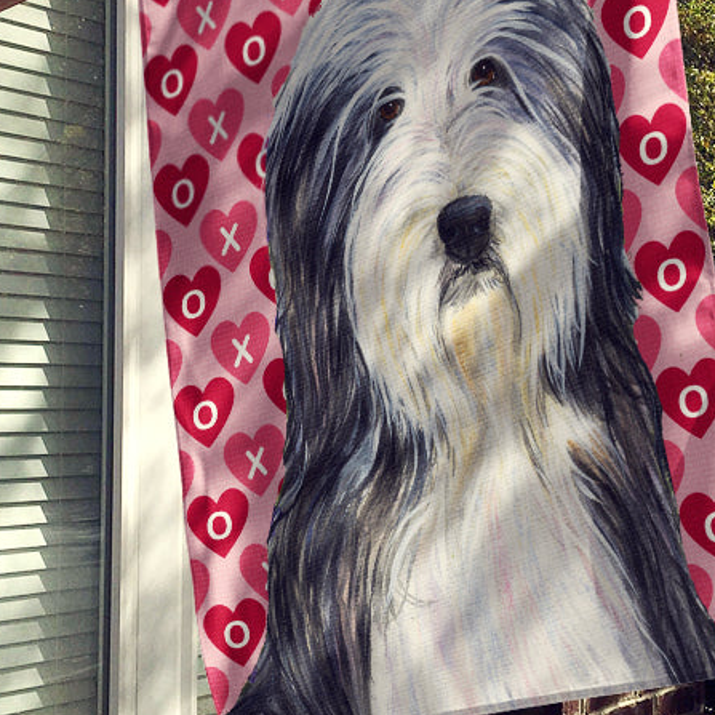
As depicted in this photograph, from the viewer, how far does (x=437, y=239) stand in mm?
2498

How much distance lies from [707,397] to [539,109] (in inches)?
20.0

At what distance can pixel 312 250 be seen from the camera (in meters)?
2.61

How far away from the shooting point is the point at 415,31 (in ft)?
8.35

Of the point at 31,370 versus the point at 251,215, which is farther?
the point at 31,370

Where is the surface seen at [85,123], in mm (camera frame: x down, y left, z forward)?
(-533, 620, 3667)

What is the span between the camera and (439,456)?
8.16 feet

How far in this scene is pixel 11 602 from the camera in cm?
345

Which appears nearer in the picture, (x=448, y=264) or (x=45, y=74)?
(x=448, y=264)

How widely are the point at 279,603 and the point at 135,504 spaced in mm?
1156

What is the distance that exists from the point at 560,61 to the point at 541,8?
3.6 inches

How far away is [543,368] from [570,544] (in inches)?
10.4

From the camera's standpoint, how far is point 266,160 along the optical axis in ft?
8.73

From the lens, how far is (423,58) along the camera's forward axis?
254cm

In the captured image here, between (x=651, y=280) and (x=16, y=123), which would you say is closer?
(x=651, y=280)

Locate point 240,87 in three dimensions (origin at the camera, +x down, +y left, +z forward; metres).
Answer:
(-0.45, 0.20, 2.68)

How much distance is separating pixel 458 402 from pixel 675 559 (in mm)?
402

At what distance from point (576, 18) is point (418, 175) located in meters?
0.35

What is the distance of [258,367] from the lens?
267 centimetres

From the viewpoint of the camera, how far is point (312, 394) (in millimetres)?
2612

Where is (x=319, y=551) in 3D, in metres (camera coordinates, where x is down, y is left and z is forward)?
(0.31, 0.06, 2.60)
